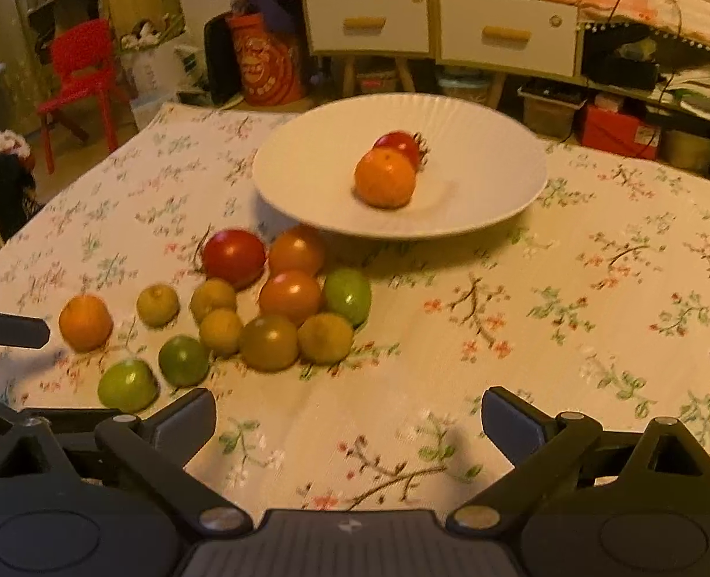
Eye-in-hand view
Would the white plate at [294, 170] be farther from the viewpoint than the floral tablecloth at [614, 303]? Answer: Yes.
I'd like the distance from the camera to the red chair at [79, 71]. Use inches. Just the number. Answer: 50.7
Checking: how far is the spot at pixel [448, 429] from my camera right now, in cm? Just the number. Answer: 18.2
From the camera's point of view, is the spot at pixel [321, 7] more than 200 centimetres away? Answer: No.
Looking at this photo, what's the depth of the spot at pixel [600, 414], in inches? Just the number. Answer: 6.8
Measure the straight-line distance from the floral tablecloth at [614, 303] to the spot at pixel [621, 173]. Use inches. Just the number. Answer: 6.6
